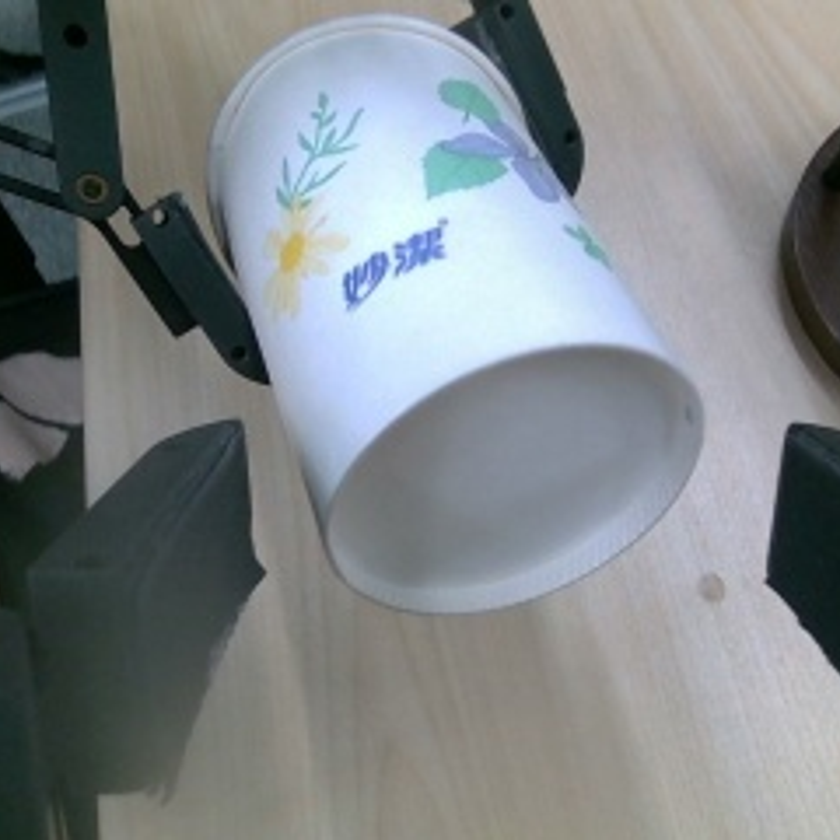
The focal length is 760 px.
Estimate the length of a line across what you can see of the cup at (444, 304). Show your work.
Real size ≈ 4.9 cm
Endpoints: (267, 367), (604, 249)
Size in pixels = √((604 - 267)² + (367 - 249)²) = 357 px
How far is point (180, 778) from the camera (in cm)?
17.7
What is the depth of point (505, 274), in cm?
9.1
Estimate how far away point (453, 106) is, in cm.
11.6
